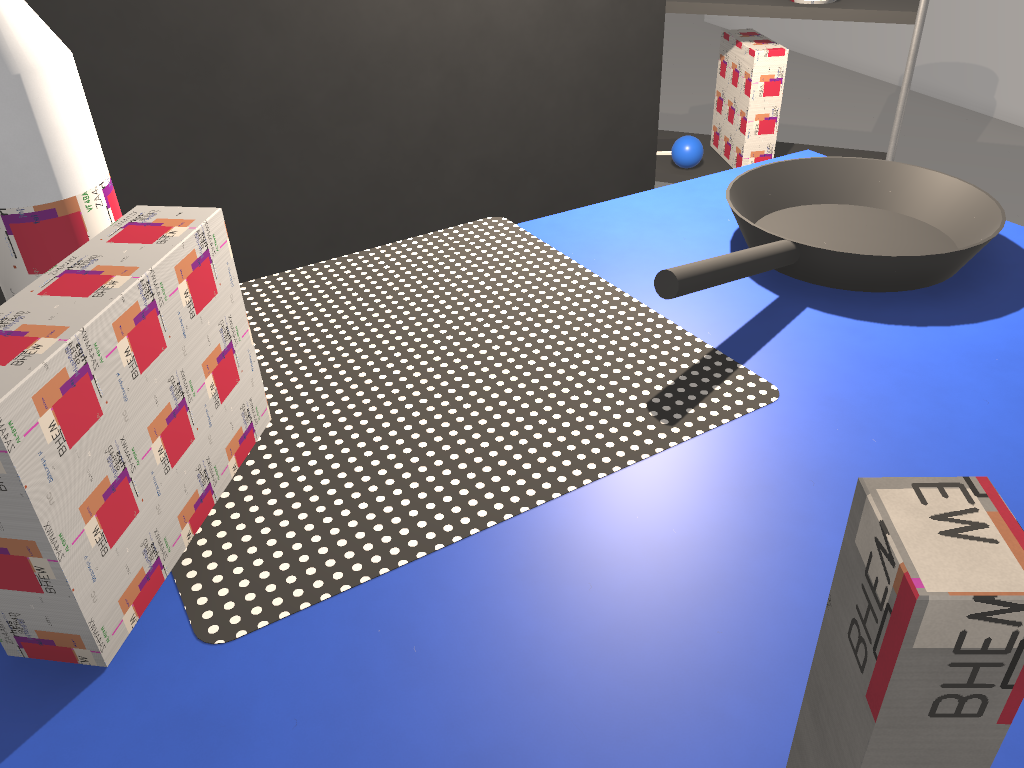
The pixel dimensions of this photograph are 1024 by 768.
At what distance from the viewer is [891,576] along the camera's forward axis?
8.80 inches

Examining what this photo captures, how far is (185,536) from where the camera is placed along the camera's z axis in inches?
19.33

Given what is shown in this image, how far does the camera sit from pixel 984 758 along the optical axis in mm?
243

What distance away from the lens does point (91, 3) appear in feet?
2.826

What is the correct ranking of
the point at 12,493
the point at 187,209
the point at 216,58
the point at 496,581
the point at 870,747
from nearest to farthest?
the point at 870,747 < the point at 12,493 < the point at 496,581 < the point at 187,209 < the point at 216,58

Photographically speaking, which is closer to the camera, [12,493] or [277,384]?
[12,493]

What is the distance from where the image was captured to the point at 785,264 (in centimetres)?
70.5

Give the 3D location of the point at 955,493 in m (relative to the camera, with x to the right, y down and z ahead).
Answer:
(0.125, 0.031, 0.239)

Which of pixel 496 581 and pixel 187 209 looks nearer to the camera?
pixel 496 581

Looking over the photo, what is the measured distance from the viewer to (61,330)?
389mm

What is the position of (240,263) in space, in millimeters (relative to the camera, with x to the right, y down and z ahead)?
(-342, -152, 1068)

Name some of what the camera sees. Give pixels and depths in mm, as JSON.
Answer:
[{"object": "box", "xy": [118, 426], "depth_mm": 421}]

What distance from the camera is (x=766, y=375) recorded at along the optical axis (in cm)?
62.4

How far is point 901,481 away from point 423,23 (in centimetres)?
94.9

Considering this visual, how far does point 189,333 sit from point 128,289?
62 millimetres

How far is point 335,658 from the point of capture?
0.425 m

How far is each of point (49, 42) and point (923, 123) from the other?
3745 millimetres

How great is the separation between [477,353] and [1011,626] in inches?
18.99
